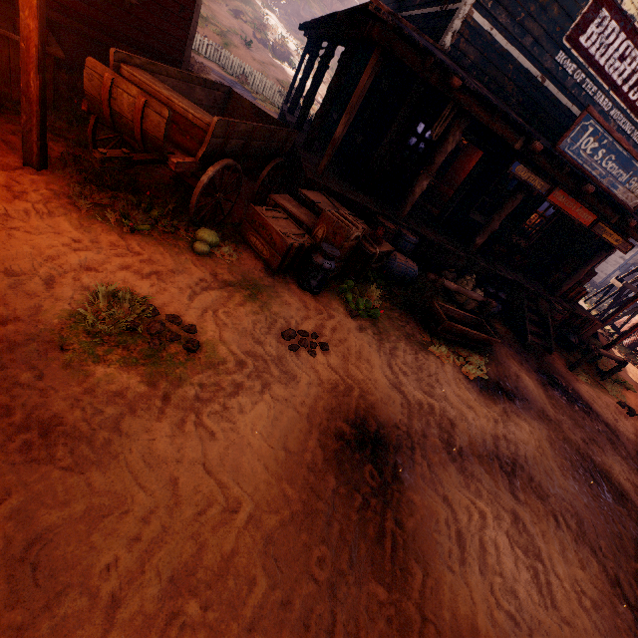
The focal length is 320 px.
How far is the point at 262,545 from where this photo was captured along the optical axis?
2.31 m

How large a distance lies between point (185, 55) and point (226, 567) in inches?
421

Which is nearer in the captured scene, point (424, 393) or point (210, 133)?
point (210, 133)

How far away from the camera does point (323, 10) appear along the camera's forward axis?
3953 centimetres

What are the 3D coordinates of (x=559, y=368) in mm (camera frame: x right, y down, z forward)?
(6574, 1347, 8711)

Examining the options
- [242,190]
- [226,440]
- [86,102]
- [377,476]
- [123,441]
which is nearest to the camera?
[123,441]

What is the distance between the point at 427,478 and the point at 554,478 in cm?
266

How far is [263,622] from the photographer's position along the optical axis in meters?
2.01

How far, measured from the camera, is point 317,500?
2.74 meters

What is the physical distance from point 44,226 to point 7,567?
3.31 meters

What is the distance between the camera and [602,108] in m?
8.45

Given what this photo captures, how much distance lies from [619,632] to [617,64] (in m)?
11.3

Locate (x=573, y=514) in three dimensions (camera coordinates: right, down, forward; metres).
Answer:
(3.45, 2.65, 4.32)

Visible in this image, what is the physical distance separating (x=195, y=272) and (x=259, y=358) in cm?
153

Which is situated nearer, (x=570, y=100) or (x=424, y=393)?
(x=424, y=393)

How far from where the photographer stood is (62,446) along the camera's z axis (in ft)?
7.11

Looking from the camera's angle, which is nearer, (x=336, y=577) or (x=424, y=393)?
(x=336, y=577)

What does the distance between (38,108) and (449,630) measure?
6655 millimetres

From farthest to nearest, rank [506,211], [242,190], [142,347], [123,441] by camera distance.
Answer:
[506,211] → [242,190] → [142,347] → [123,441]

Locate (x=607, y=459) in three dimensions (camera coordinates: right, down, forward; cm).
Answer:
(546, 265, 603)

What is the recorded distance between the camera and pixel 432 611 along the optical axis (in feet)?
8.33

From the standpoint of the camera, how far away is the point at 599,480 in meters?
5.30

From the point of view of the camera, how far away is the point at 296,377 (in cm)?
372
